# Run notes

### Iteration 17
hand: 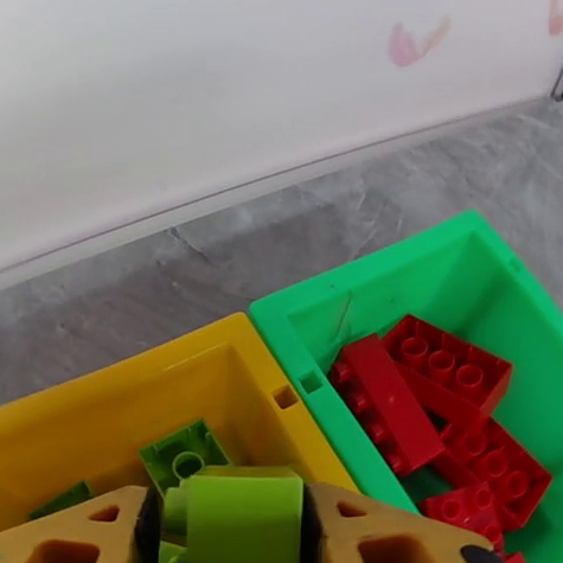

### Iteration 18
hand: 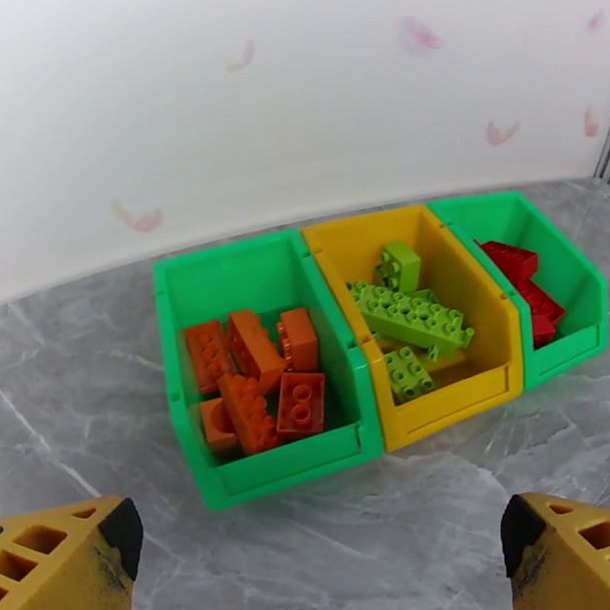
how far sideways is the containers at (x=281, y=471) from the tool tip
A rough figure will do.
3 cm left.
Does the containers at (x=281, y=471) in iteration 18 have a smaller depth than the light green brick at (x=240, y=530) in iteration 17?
No.
